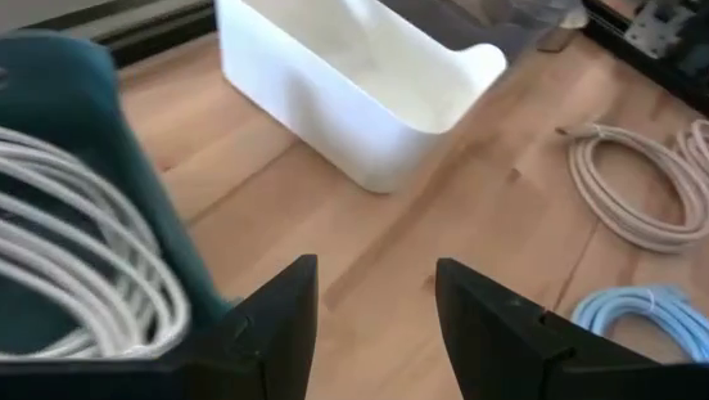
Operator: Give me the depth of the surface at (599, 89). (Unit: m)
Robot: about 0.507 m
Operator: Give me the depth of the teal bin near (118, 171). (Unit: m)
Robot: about 0.247 m
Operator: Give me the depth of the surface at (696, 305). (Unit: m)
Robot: about 0.357 m
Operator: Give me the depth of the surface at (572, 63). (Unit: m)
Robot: about 0.521 m
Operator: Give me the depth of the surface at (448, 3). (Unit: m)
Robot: about 0.510 m
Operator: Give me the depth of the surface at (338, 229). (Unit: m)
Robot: about 0.296 m
